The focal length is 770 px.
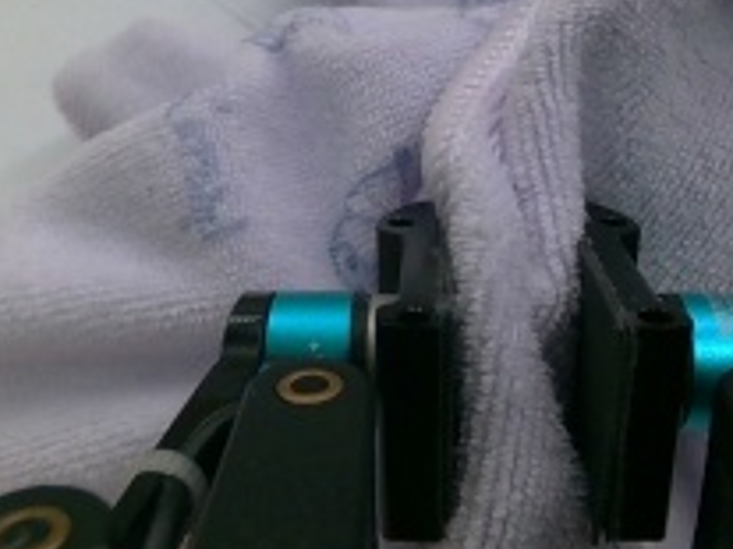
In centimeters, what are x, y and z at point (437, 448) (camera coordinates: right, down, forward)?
(0.8, 1.8, 8.1)

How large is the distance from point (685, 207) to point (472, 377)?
5.1 cm

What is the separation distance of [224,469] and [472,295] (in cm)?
3.6

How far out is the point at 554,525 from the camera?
87mm

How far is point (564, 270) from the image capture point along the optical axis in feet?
0.297

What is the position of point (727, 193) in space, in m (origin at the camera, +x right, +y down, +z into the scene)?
(0.055, -0.012, 0.113)

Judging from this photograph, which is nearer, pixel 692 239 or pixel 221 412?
pixel 221 412

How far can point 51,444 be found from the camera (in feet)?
0.351

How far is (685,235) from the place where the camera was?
11.5 centimetres

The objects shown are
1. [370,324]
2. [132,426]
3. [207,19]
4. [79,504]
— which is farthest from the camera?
[207,19]

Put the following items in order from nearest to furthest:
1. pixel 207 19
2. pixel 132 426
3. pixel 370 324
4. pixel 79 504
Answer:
pixel 79 504 < pixel 370 324 < pixel 132 426 < pixel 207 19

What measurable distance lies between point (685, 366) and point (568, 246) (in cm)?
2.2

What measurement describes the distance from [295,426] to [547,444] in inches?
1.34

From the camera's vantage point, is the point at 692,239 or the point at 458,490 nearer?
the point at 458,490

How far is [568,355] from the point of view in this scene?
0.295 ft

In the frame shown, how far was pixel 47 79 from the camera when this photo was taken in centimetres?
22.7

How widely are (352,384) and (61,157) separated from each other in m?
0.165

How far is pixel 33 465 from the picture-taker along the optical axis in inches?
4.13

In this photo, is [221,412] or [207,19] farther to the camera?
[207,19]

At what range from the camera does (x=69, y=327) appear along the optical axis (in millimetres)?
107

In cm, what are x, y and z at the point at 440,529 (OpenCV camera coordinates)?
(0.8, 2.7, 8.4)

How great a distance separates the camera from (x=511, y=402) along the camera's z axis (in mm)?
86
